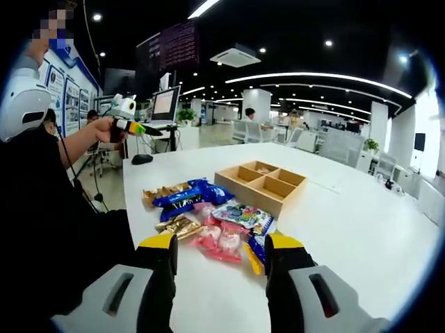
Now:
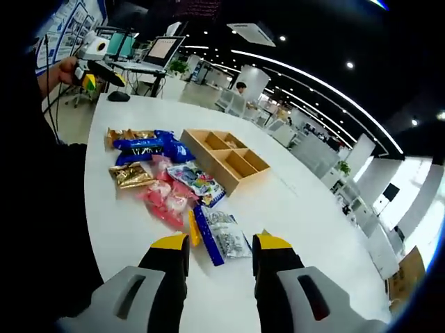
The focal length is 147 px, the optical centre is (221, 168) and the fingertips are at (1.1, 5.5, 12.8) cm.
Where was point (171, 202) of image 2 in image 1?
[225, 242]
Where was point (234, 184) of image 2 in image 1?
[279, 207]
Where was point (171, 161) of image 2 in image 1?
[213, 205]
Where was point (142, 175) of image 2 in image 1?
[190, 225]
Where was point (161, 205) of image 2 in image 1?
[216, 247]
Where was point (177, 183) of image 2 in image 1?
[225, 223]
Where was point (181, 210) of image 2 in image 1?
[236, 246]
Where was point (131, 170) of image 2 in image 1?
[178, 223]
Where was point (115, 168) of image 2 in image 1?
[161, 225]
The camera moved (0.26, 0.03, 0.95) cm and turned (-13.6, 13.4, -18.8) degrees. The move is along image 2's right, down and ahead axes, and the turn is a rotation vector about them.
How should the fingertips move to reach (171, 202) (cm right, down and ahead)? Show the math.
Match in image 1: (225, 242)
Lens distortion: small
With the camera's turn undone = (225, 242) rotated by (13.6, -13.4, 18.8) degrees = (174, 197)
Shift in y = 197 - 202 = -5 px, too small to triangulate
Estimated depth ≈ 19.8 cm
Right of the camera ≈ -7.2 cm
Down from the camera ≈ 4.9 cm
Offset = (right, down, depth) - fingertips = (-7.2, 4.9, 19.8) - (1.1, 5.5, 12.8) = (-8.3, -0.6, 7.0) cm
Between the fingers? no
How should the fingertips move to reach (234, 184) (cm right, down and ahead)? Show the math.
Match in image 1: (279, 207)
Lens distortion: small
With the camera's turn undone = (279, 207) rotated by (13.6, -13.4, 18.8) degrees = (232, 180)
Shift in y = 180 - 184 = -4 px, too small to triangulate
Estimated depth ≈ 29.2 cm
Right of the camera ≈ 2.7 cm
Down from the camera ≈ 3.3 cm
Offset = (right, down, depth) - fingertips = (2.7, 3.3, 29.2) - (1.1, 5.5, 12.8) = (1.6, -2.2, 16.4) cm
Between the fingers? no
